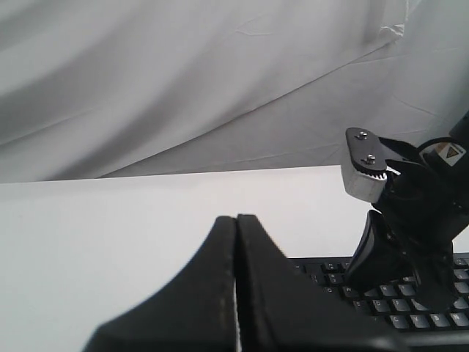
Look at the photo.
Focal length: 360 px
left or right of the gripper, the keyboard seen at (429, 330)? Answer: Right
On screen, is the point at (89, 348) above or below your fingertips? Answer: Below
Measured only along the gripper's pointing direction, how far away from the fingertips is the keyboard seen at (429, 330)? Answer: Approximately 3.4 inches
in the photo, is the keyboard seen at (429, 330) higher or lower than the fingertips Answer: Lower
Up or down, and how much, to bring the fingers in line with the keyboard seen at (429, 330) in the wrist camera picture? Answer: Down 4.7 inches
